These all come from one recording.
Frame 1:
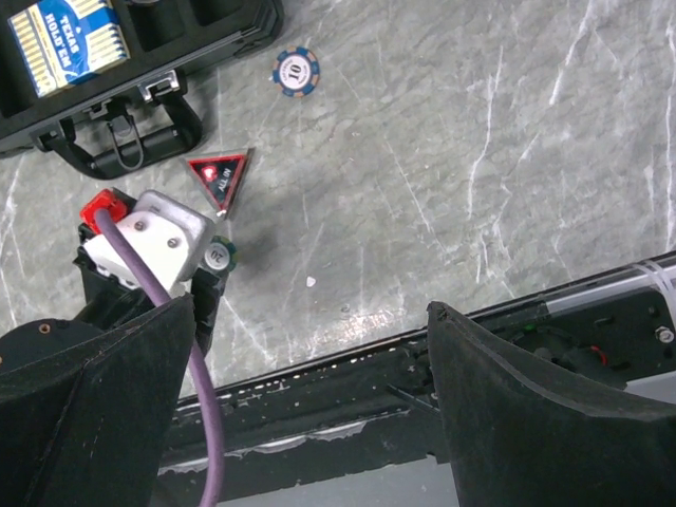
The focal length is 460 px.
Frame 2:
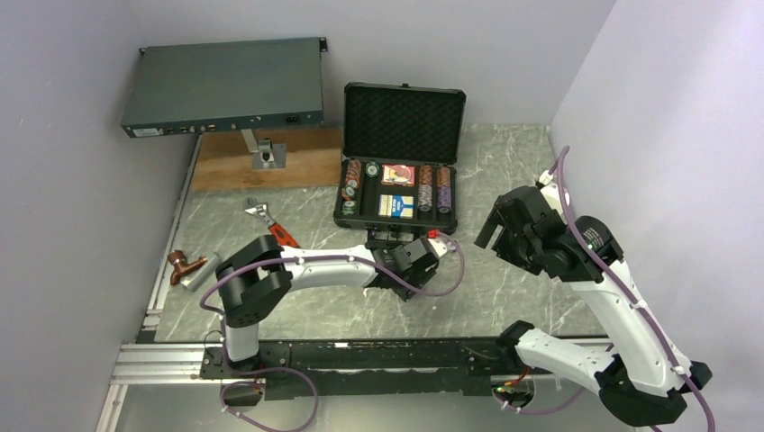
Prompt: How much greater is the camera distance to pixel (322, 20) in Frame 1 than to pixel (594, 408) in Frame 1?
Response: 30.5 cm

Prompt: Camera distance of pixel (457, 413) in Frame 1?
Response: 11.3 cm

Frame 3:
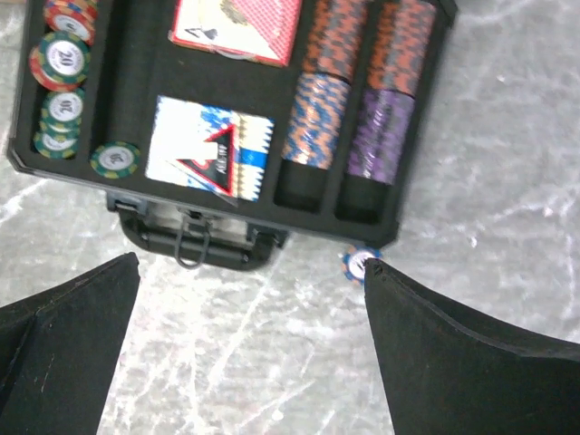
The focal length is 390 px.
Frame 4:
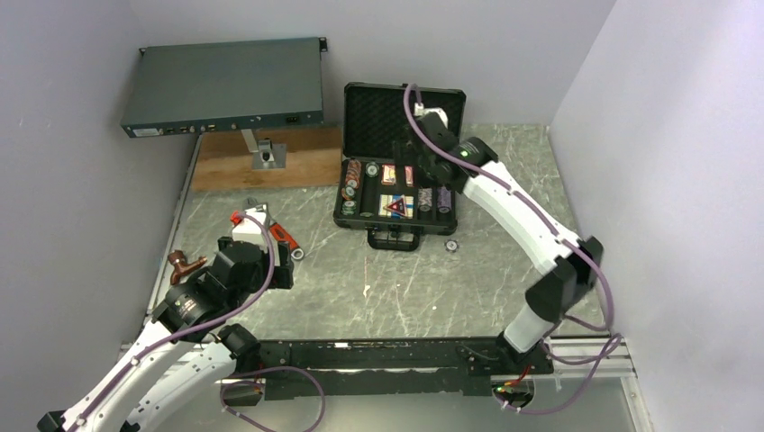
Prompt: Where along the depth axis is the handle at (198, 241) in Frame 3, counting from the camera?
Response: 35.7 cm

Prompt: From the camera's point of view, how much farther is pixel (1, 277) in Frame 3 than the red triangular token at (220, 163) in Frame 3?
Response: 7.1 cm

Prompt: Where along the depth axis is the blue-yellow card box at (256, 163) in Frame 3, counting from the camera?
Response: 30.9 cm

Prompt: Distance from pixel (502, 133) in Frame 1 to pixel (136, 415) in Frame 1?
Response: 33.7 cm

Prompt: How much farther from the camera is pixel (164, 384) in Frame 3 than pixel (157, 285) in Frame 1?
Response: 16.3 cm

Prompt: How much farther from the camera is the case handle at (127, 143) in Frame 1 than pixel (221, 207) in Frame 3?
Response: 10.1 cm

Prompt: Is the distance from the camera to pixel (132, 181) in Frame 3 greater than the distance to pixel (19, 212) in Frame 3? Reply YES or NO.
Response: NO

